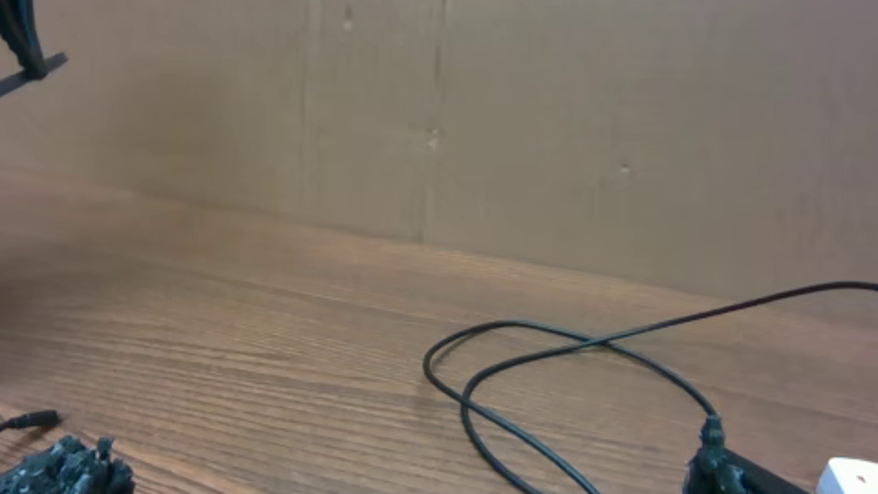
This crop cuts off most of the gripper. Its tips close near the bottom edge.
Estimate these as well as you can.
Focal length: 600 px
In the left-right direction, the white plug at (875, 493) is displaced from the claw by 26 cm right.
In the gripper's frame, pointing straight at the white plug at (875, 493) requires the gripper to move down.
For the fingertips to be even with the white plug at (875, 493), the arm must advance 17 cm.
